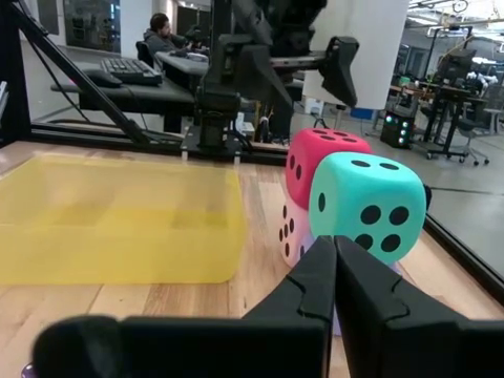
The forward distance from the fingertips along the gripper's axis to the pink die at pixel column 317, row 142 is 242mm.
